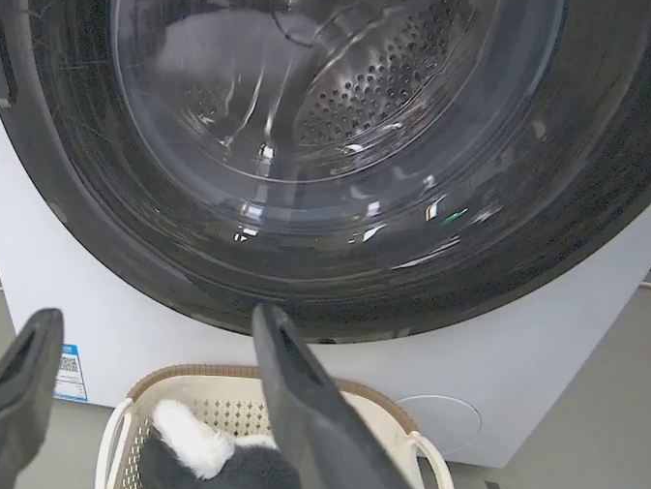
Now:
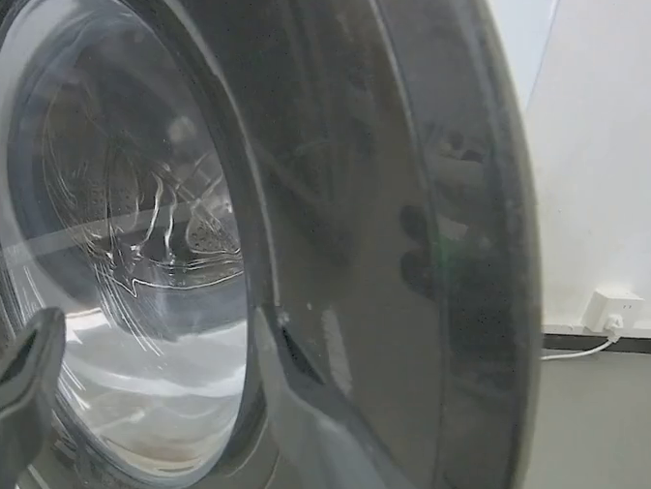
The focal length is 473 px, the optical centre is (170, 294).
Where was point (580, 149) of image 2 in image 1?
out of view
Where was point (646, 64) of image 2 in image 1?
out of view
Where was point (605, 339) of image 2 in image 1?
out of view
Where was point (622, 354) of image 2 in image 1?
out of view
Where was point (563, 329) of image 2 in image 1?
out of view
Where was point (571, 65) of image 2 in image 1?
out of view
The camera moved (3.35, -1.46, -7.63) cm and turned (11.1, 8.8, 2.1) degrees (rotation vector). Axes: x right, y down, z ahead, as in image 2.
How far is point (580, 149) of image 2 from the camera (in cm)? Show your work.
Same point in image 1: out of view, so can't triangulate
Depth ≈ 89.1 cm
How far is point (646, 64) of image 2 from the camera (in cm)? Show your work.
Same point in image 1: out of view, so can't triangulate
Depth ≈ 81.1 cm
